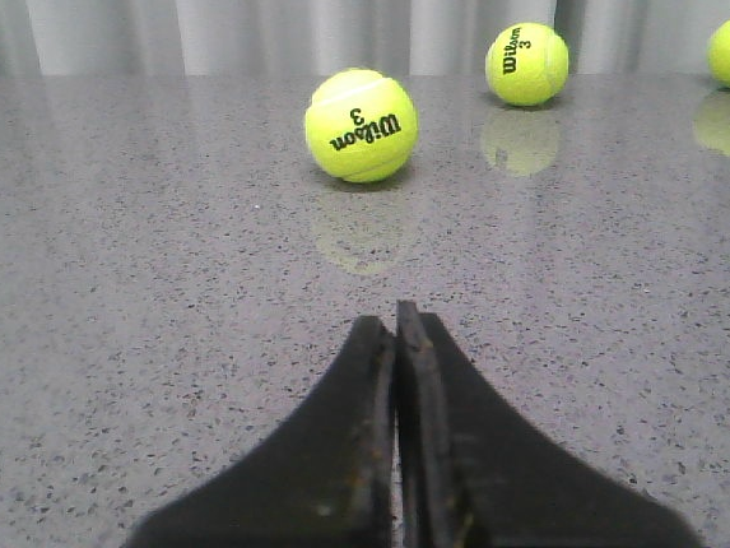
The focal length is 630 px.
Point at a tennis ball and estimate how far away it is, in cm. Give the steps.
Position in the image: (359, 117)
Edge pixels: (305, 125), (417, 125)
Size in the image = 417 − 305 = 112 px
True size ≈ 6.6 cm
Depth = focal length × true size / size in the image = 630 × 6.6 / 112 = 37.1 cm
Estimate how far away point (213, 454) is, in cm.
19.4
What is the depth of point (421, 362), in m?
0.092
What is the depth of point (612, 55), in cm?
64.1
